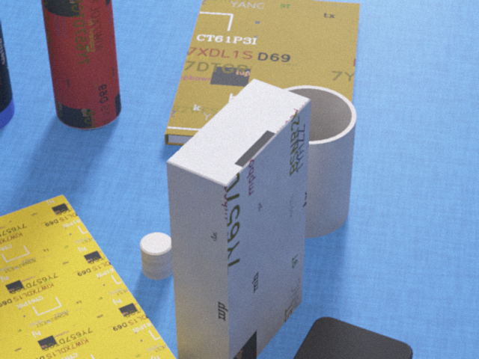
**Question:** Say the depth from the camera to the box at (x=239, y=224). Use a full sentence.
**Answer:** The box at (x=239, y=224) is at a depth of 64.0 centimeters.

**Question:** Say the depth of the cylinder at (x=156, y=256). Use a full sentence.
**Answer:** The cylinder at (x=156, y=256) is at a depth of 77.7 centimeters.

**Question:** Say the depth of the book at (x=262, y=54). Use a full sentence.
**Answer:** The book at (x=262, y=54) is at a depth of 98.3 centimeters.

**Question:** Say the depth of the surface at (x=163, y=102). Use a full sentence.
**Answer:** The surface at (x=163, y=102) is at a depth of 95.0 centimeters.

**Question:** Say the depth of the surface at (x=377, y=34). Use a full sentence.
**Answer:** The surface at (x=377, y=34) is at a depth of 102.6 centimeters.

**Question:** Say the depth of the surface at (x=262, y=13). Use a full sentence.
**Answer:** The surface at (x=262, y=13) is at a depth of 103.2 centimeters.

